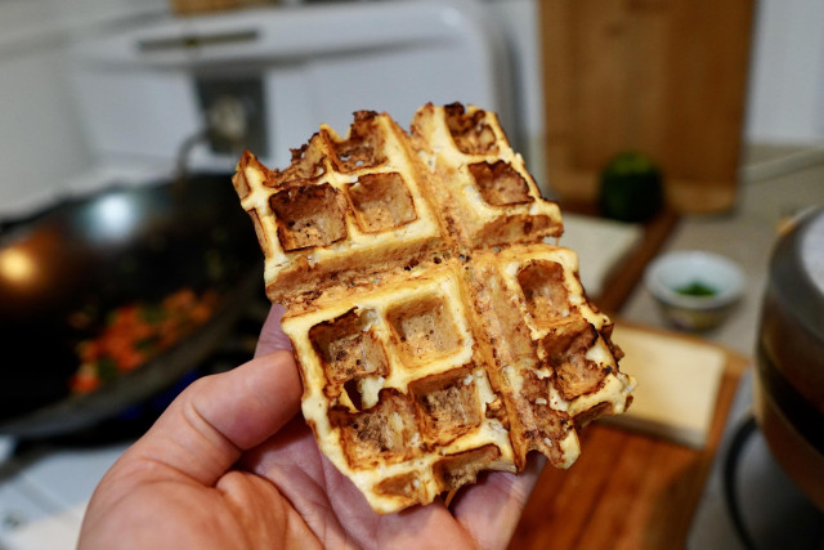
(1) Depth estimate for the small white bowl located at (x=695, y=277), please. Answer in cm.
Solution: 77.4 cm or so.
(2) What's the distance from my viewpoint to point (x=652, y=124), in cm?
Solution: 85.5 cm.
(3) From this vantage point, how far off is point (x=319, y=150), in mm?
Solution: Maybe 474 mm.
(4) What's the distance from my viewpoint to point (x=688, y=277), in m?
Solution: 0.776 m or so.
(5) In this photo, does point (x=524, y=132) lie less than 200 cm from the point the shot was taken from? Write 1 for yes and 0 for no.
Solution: 1
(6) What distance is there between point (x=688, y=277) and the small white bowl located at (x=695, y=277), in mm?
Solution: 7 mm or so.
